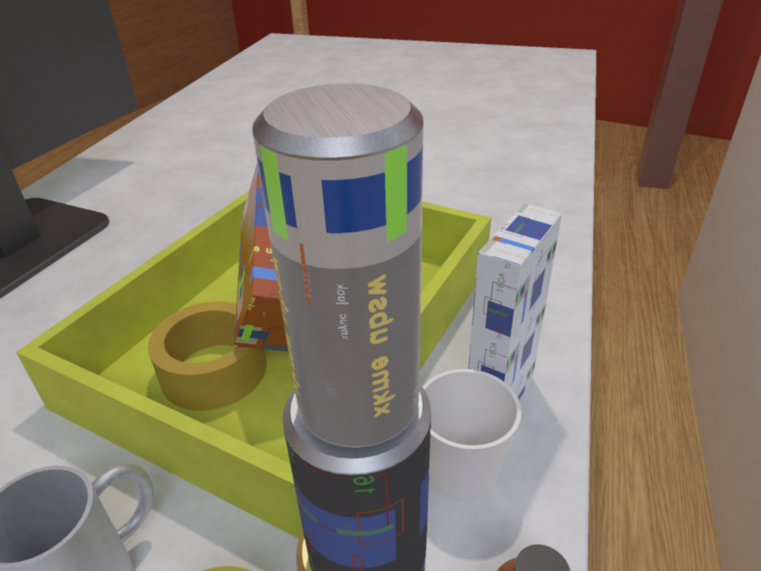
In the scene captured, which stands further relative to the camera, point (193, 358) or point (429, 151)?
point (429, 151)

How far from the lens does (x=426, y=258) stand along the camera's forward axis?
0.76m

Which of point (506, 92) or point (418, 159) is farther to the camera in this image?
point (506, 92)

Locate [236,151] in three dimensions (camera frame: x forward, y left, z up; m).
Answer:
(1.038, 0.250, 0.233)

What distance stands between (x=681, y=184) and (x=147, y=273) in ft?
7.46

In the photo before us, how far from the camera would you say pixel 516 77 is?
4.281 ft

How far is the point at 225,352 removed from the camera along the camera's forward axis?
62.9 centimetres

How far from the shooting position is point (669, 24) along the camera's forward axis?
2.53 metres

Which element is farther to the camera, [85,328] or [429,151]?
[429,151]

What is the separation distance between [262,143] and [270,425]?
16.40 inches

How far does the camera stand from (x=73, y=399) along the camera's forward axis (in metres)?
0.53

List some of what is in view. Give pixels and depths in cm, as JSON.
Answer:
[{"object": "can", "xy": [362, 496], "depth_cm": 25.0}]

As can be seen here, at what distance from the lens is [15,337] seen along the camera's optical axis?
0.66m

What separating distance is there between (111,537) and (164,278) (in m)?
0.31

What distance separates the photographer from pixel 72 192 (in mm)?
931

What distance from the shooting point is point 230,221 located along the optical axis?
727mm

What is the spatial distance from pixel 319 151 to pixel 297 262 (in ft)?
0.13

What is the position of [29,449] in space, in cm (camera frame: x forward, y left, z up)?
(53.8, 31.6, -14.7)
